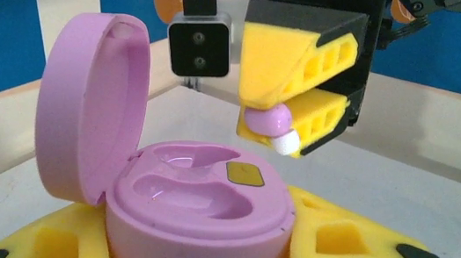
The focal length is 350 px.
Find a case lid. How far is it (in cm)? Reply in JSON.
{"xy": [102, 141], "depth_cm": 8.2}
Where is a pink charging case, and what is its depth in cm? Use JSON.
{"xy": [223, 226], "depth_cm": 5.8}
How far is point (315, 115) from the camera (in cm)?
16.5
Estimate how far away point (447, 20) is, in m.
0.569
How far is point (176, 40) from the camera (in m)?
0.230
